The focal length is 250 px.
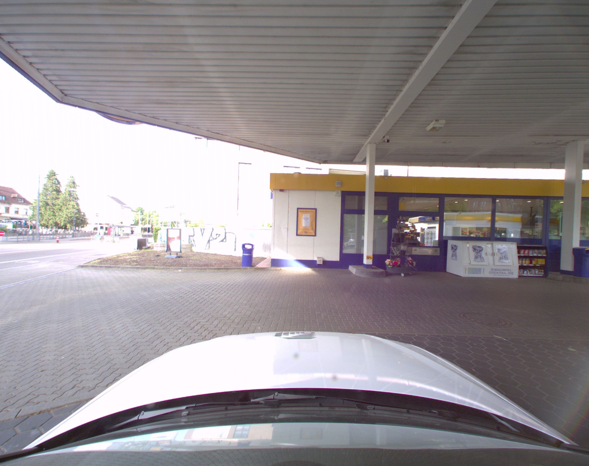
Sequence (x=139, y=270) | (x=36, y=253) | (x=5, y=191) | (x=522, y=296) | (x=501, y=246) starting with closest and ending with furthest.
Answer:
(x=522, y=296) → (x=501, y=246) → (x=139, y=270) → (x=36, y=253) → (x=5, y=191)

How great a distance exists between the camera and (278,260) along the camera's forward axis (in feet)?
30.9

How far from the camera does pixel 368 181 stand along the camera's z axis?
8414mm

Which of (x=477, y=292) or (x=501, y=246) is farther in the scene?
(x=501, y=246)

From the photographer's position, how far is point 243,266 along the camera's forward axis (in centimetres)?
955

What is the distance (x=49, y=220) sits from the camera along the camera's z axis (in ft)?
201

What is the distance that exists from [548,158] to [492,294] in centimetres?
798

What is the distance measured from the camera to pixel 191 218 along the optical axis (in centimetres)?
3811

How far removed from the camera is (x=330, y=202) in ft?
30.7

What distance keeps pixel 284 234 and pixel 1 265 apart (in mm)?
14156

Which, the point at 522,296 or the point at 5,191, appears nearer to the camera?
the point at 522,296

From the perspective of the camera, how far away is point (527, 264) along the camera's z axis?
870 centimetres

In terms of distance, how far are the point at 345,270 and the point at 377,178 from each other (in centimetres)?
359

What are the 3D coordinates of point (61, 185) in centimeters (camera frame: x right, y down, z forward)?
(-6076, -1210, 6368)

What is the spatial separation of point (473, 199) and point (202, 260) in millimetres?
12150

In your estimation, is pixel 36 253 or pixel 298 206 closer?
pixel 298 206

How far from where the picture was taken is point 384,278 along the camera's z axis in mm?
7664

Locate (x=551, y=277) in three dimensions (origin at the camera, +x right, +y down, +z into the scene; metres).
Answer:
(8.78, 1.50, 8.46)

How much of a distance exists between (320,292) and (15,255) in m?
21.2

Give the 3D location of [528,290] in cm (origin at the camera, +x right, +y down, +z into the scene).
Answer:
(635, 153, 671)

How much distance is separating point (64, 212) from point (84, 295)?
7673 centimetres

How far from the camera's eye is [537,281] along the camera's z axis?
7.76m

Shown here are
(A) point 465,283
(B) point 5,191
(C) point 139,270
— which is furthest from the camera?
(B) point 5,191
